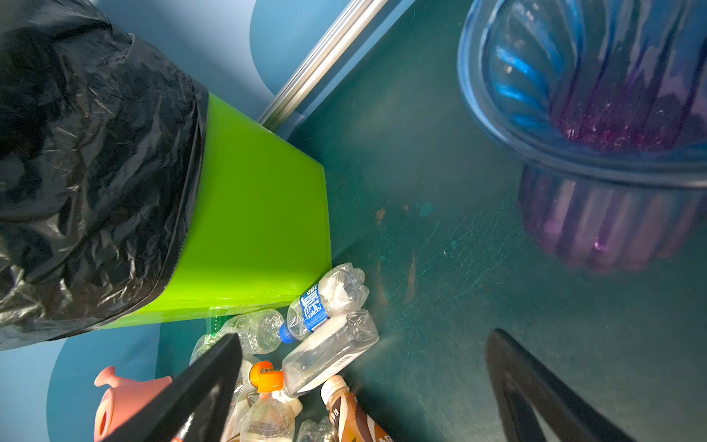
<question>Say the depth of the spot at (164, 281). Roughly is fine. Write numbers in words.</question>
<answer>eight inches</answer>
<question>please estimate depth for the spot at (401, 87)
Roughly is fine. Write numbers in words.</question>
<answer>sixteen inches</answer>
<question>Does the spot at (348, 160) lie beyond 7.1 inches of the camera?</question>
<answer>yes</answer>
<question>Is the spot at (424, 251) nearer the camera than the spot at (483, 327), or is it the reverse?</question>
<answer>the spot at (483, 327)</answer>
<question>What is the distance between the camera and the spot at (482, 411)? Roughly is fine. Write numbers in words.</question>
<answer>nine inches</answer>
<question>Compute the depth of the spot at (442, 199) in camera coordinates. Roughly is fine. Write numbers in words.</question>
<answer>twelve inches</answer>
<question>Distance of the spot at (482, 411) relative to the spot at (424, 251)? Roughly is fine. Write numbers in words.</question>
<answer>six inches</answer>
